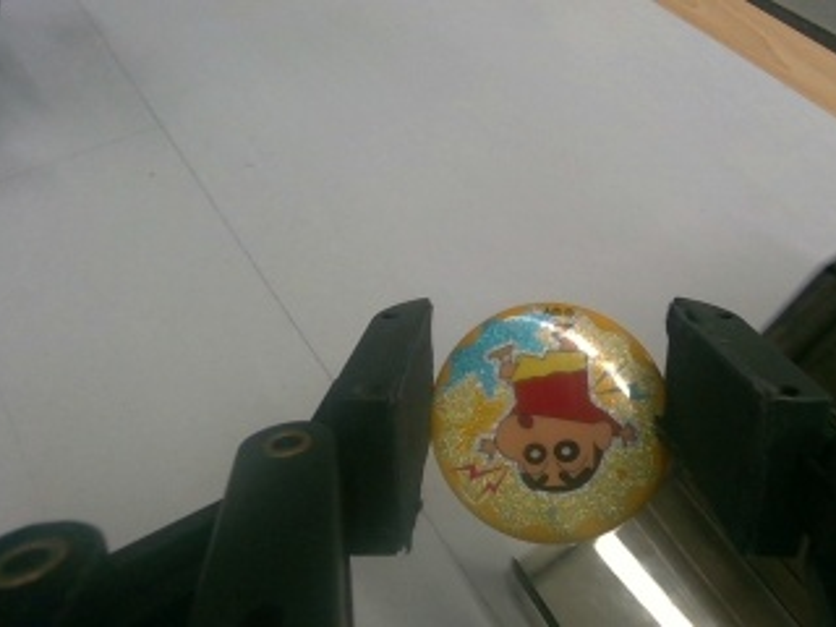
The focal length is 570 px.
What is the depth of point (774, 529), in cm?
6.9
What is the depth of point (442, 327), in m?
0.22
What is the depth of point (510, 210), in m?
0.26
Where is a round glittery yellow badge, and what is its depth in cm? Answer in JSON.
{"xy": [549, 385], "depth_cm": 8.6}
